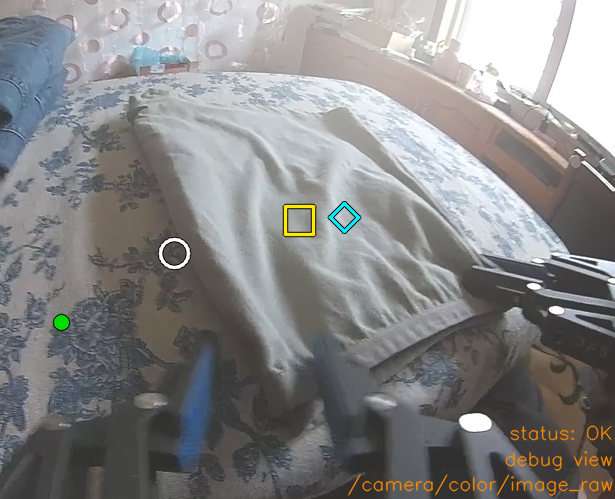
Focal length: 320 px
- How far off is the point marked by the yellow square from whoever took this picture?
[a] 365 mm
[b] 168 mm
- [b] 168 mm
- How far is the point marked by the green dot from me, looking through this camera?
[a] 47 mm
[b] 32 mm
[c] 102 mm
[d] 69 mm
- [c] 102 mm
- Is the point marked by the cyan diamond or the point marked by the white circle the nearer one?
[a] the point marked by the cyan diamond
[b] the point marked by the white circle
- [b] the point marked by the white circle
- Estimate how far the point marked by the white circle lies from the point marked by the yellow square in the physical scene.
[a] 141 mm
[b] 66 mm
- [b] 66 mm
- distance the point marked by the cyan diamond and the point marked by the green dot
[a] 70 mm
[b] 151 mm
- [b] 151 mm
